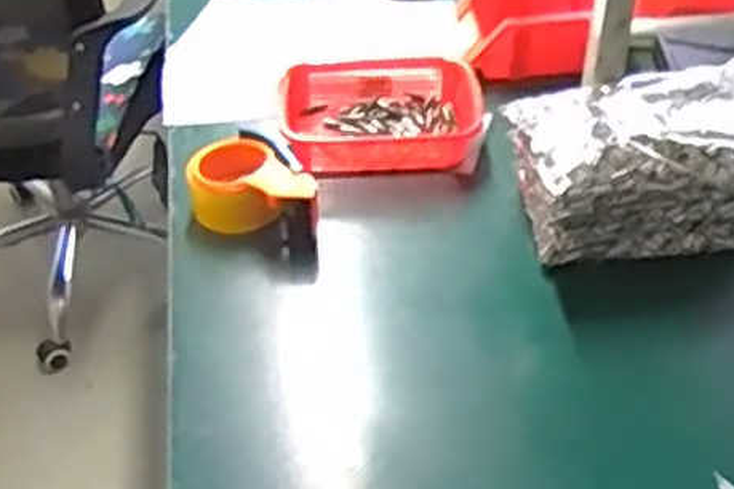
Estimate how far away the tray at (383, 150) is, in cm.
111.4
